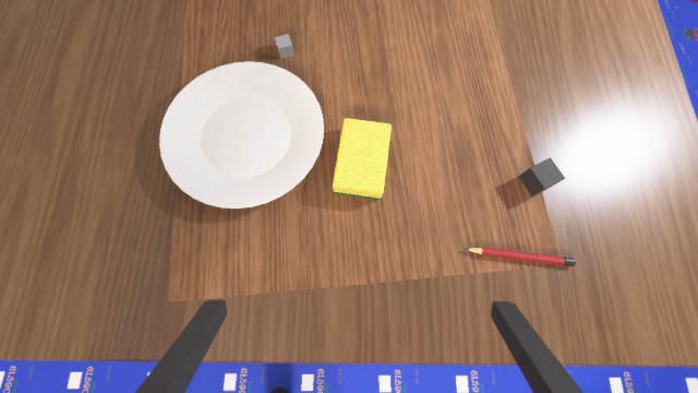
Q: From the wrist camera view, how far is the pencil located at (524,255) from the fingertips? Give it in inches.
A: 12.8 in.
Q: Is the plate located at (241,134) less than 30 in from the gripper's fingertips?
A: Yes.
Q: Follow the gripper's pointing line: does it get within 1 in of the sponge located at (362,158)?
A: Yes.
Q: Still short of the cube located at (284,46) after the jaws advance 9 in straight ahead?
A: Yes.
